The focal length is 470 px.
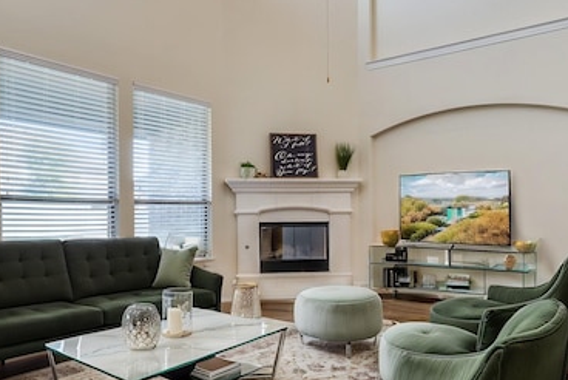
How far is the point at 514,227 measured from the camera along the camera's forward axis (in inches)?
223

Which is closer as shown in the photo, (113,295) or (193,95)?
(113,295)

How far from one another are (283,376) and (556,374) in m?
2.25

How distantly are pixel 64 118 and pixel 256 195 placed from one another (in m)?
2.50

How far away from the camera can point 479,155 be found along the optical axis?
5.94 meters

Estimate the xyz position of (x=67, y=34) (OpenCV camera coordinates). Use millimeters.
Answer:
(-2141, -1515, 4678)

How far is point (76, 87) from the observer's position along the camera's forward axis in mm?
4774

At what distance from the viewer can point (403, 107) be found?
21.0 ft

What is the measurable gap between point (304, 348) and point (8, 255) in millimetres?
2473

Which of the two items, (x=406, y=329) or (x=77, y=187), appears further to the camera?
(x=77, y=187)

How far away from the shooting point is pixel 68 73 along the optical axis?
4.71m

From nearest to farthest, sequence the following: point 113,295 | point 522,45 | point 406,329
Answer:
point 406,329
point 113,295
point 522,45

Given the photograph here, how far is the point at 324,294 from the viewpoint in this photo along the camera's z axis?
3.79 meters

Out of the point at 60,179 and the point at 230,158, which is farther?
the point at 230,158

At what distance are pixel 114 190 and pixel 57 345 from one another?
8.70 ft

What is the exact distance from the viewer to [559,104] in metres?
5.41

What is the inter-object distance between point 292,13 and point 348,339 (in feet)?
15.7

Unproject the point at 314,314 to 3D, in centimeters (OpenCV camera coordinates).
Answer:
(24, 99, 364)

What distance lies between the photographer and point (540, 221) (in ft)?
18.1

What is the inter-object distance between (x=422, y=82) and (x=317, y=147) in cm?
162

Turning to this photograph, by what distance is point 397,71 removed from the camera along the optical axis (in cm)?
651

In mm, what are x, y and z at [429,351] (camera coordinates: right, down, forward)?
(757, 842, 2377)

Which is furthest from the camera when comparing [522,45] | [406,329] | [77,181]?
[522,45]
